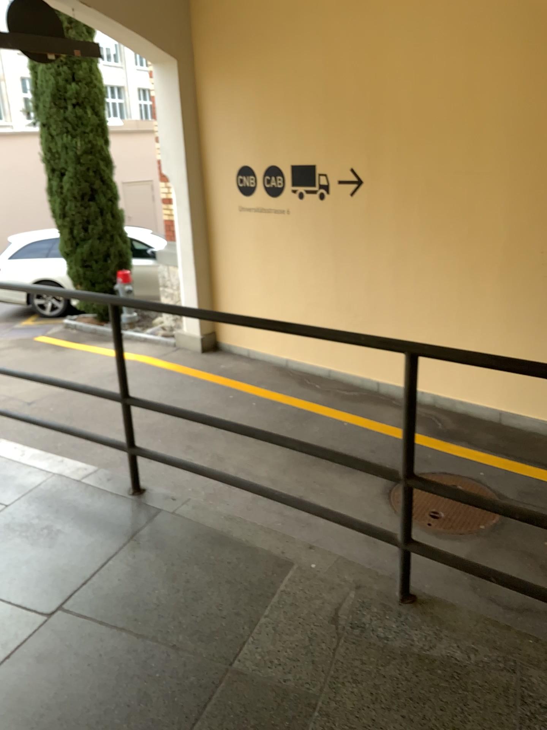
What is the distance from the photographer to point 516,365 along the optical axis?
5.65 ft

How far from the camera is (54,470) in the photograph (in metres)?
3.08

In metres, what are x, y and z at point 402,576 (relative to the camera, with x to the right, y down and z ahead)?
(0.44, 0.74, 2.08)

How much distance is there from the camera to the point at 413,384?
6.01ft

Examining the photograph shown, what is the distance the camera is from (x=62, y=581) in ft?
7.45

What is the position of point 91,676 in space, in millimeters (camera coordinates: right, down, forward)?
(-551, 969, 1860)

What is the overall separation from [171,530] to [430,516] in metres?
2.09

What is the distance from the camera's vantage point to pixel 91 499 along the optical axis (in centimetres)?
281

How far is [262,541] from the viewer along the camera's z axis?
2.46m

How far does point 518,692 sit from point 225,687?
2.78 ft

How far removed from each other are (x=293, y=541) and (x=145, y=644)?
0.73m

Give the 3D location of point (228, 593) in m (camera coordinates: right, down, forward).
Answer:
(-0.16, 0.84, 2.18)

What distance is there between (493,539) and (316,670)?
2380 mm

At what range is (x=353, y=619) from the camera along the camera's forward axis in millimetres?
2043

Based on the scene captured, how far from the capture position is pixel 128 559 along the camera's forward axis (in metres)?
2.38

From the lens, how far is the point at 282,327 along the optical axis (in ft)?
7.35

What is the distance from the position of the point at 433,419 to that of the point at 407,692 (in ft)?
10.9
